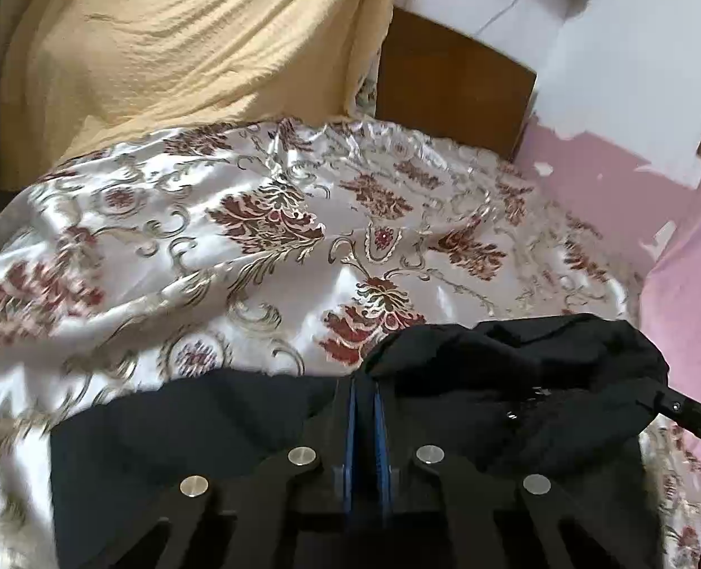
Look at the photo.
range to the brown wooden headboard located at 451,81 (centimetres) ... 120.3
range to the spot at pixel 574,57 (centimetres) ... 104.9
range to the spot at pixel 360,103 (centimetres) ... 117.5
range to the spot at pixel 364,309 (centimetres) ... 39.1
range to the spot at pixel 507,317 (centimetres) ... 46.0
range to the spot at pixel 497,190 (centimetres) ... 93.5
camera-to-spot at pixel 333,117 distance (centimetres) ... 110.6
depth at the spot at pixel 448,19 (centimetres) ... 108.1
